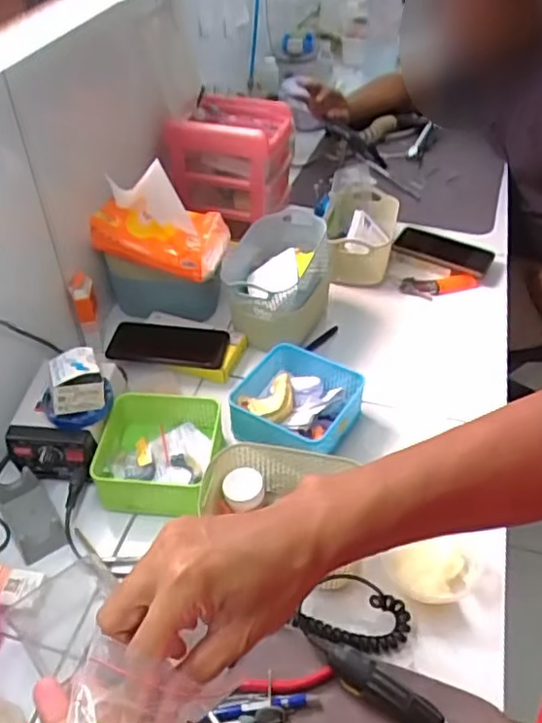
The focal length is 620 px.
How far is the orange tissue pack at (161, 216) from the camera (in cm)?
83.8
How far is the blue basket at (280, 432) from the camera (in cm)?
78.0
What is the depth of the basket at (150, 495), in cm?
73.6
